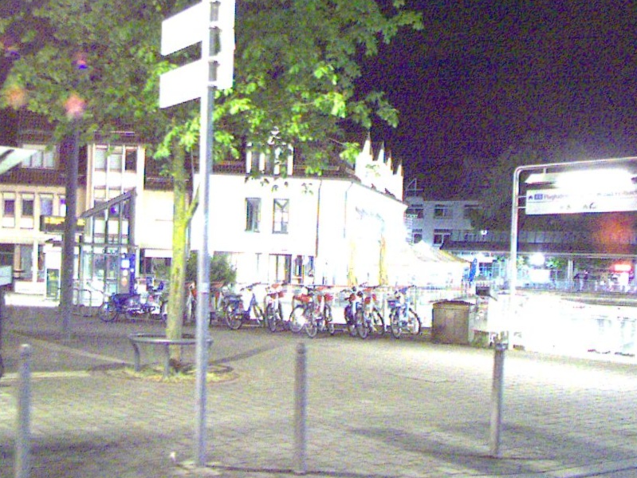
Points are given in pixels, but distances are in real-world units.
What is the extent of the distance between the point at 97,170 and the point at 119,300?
2603 centimetres

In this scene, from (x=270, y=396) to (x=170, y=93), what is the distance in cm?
375

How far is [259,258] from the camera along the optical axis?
4731cm

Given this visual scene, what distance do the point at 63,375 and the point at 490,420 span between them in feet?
15.9

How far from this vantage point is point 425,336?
17.4 meters

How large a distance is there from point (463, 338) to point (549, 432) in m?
9.32

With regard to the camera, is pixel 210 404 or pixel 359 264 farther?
pixel 359 264

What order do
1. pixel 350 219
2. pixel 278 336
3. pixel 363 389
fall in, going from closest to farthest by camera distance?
pixel 363 389
pixel 278 336
pixel 350 219

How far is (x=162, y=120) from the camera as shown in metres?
10.3

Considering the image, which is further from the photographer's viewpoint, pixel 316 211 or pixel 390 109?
pixel 316 211

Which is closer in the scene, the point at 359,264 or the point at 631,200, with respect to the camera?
the point at 631,200

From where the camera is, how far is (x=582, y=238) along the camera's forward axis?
7920 cm

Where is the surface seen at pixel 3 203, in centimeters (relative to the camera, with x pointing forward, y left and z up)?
(4413, 1857, 211)

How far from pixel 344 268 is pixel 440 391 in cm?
3363

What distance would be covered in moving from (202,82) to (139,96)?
15.0ft

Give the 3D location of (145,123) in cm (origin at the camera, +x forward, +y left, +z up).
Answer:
(1142, 255, 165)

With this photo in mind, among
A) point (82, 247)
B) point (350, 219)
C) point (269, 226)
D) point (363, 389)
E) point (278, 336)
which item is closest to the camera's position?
point (363, 389)

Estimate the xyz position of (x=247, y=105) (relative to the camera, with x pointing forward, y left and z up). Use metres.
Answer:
(9.62, 0.88, 1.55)

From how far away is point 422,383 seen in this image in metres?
10.6

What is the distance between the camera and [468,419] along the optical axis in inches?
316

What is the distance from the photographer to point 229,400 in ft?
26.6

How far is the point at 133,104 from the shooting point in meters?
10.4

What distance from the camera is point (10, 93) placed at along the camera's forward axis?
9.74 metres
